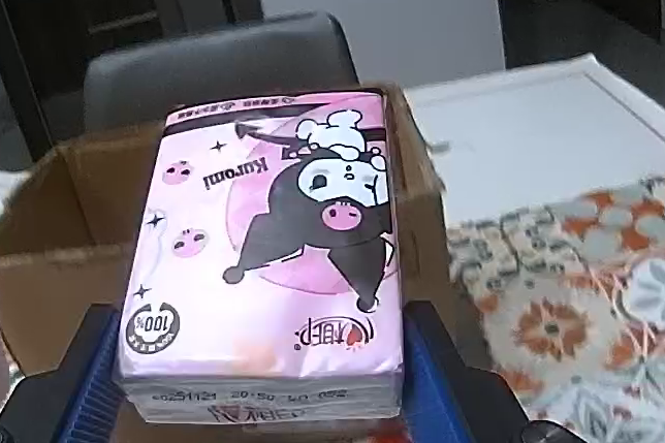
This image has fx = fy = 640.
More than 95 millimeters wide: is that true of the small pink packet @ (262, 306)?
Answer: no
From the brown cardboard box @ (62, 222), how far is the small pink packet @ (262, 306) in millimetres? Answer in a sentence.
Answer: The real-world distance between the brown cardboard box @ (62, 222) and the small pink packet @ (262, 306) is approximately 330 millimeters.
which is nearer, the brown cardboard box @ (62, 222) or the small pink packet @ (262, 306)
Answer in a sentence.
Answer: In this photo, of the brown cardboard box @ (62, 222) and the small pink packet @ (262, 306), the one closer to the camera is the small pink packet.
